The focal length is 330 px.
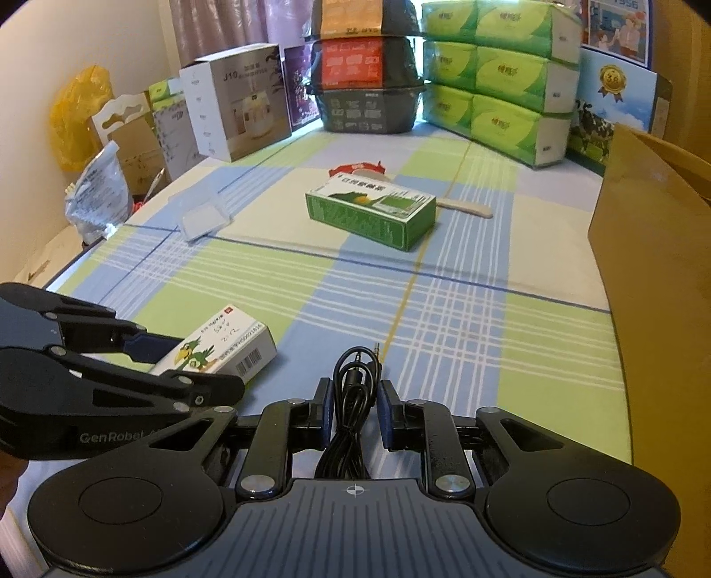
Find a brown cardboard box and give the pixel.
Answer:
(658, 267)

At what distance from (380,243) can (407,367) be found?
0.425 feet

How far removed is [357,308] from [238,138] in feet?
1.312

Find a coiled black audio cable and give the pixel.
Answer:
[356,378]

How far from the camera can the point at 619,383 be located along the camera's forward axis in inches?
6.70

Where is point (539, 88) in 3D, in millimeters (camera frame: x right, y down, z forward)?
(238, -282, 313)

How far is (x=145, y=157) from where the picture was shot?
911mm

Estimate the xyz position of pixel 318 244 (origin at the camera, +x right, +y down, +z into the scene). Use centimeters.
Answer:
(-3.3, -5.8, 30.0)

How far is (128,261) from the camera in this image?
32.0 cm

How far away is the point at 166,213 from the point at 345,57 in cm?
35.9

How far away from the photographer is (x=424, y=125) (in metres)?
0.540

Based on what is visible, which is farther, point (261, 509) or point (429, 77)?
point (429, 77)

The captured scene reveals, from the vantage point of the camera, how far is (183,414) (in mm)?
110

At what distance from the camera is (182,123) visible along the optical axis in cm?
96.6

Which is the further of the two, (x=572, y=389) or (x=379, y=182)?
(x=379, y=182)

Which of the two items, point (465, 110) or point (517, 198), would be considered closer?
point (517, 198)

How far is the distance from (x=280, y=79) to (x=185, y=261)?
0.372 metres

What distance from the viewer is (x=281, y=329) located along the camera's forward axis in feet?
0.762

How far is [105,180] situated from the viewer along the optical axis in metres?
0.820
